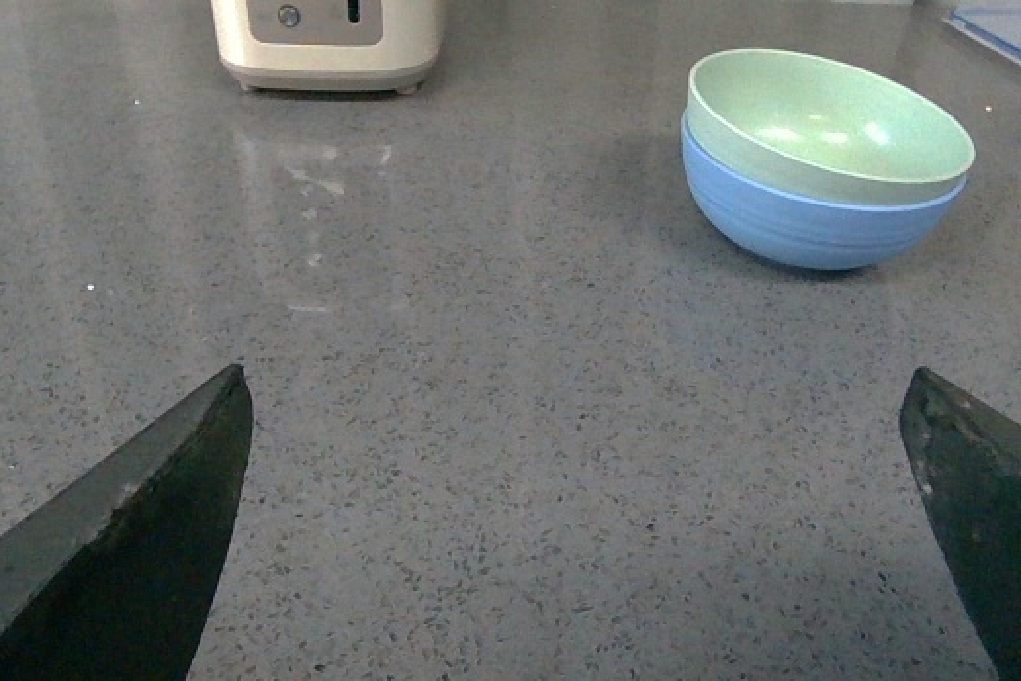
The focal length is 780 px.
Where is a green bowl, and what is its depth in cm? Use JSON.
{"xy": [812, 126], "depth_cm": 44.3}
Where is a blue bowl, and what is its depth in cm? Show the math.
Pixel: (795, 229)
Opposite edges: (688, 182), (925, 233)
Size in pixels = sqrt((925 - 688)^2 + (233 - 182)^2) = 242 px
Actual size: about 10.9 cm
Distance = focal length * actual size / size in pixels = 780 * 10.9 / 242 = 35.1 cm
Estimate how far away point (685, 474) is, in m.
0.28
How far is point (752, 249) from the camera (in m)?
0.38
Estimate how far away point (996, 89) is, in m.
0.62
